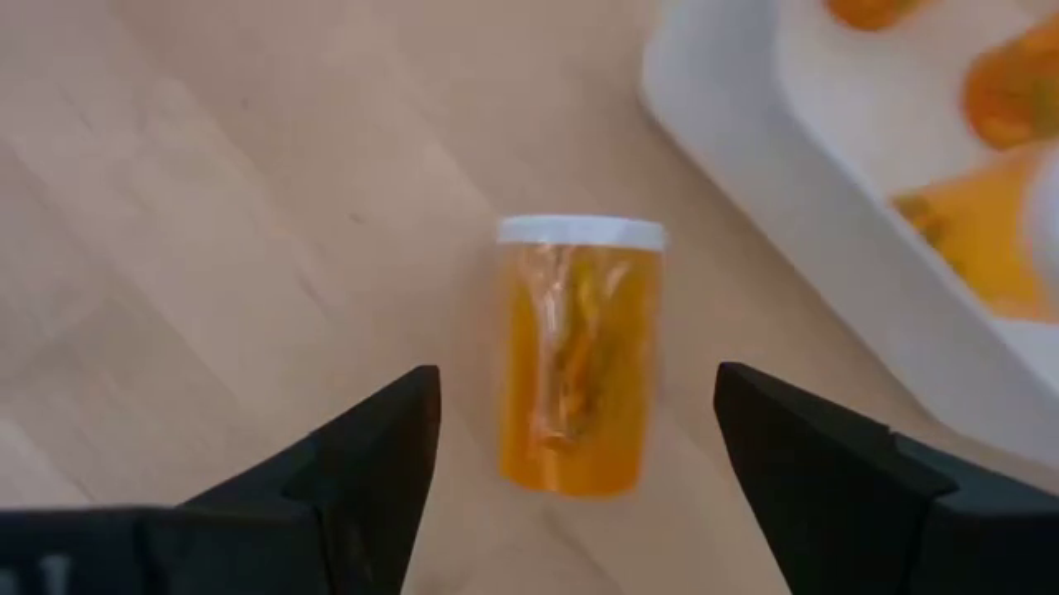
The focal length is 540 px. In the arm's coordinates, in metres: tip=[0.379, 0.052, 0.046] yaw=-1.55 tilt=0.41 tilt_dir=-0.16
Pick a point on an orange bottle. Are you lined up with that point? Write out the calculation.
Orange bottle: at (578, 357)
Going straight down, the gripper lands at: (567, 379)
Gap right in the picture ≈ 0.002 m
Gap up in the picture ≈ 0.005 m
Picture right, in the arm's axes = (cos(yaw), sin(yaw)) = (cos(-1.55), sin(-1.55)) = (0.021, -1.000)
Picture up, in the arm's axes = (-sin(yaw), cos(yaw)) = (1.000, 0.021)
Move = gap right × picture right + gap up × picture up = 0.002 × (0.021, -1.000) + 0.005 × (1.000, 0.021) = (0.005, -0.002) m
Target = tip + move = (0.379, 0.052) + (0.005, -0.002) = (0.384, 0.050) m
Length of the move = √(0.005² + (-0.002)²) = 0.005 m
Lined up (within 0.02 m)? 0.005 < 0.02, so yes
